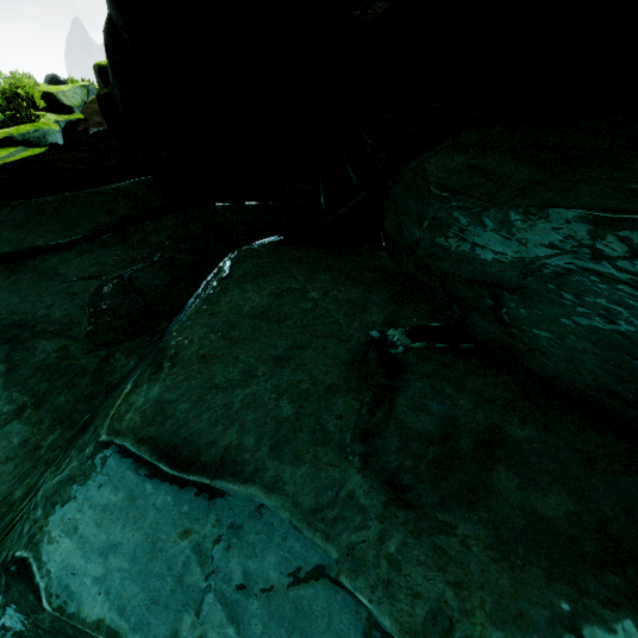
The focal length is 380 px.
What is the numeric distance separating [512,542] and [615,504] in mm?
426

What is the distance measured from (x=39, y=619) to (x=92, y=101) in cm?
1398

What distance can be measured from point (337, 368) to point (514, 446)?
88cm

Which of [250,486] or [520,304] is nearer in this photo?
[250,486]

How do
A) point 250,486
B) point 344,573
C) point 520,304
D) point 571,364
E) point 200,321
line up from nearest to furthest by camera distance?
point 344,573 → point 250,486 → point 571,364 → point 520,304 → point 200,321

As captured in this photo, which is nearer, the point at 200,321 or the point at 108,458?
the point at 108,458

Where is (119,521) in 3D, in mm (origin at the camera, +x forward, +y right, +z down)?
(1622, -810, 822)

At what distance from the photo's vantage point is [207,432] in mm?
1817

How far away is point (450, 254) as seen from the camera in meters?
2.08

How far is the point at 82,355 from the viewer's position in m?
2.82

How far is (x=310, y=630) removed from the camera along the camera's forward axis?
1226 mm

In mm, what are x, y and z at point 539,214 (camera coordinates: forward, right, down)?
(1638, 979, -463)

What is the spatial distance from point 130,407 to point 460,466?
5.16ft

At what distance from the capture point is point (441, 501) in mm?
1399

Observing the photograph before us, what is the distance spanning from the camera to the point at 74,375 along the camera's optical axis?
105 inches

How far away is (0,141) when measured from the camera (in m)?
8.33

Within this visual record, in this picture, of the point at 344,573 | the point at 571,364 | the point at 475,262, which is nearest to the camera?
the point at 344,573

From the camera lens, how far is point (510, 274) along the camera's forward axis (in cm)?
183

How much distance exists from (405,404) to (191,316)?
5.17ft

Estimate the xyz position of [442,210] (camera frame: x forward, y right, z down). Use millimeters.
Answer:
(2028, 672, -595)

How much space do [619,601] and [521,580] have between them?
10.0 inches

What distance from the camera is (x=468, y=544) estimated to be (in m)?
1.26

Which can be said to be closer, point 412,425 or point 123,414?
point 412,425
